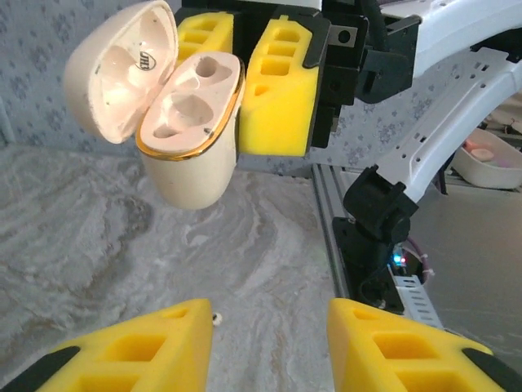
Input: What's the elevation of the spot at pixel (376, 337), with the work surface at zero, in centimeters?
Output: 29.1
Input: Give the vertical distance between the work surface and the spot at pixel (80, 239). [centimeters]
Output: 0.0
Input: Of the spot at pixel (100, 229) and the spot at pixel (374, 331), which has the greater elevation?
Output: spot at pixel (374, 331)
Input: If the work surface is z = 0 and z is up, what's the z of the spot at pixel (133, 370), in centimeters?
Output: 29.3
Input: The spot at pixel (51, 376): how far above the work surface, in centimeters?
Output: 29.2
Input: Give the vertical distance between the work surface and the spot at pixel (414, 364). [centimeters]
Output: 29.7
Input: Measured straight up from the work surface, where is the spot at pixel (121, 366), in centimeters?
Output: 29.3
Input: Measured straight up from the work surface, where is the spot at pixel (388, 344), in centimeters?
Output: 29.0
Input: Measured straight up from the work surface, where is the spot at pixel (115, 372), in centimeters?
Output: 29.3
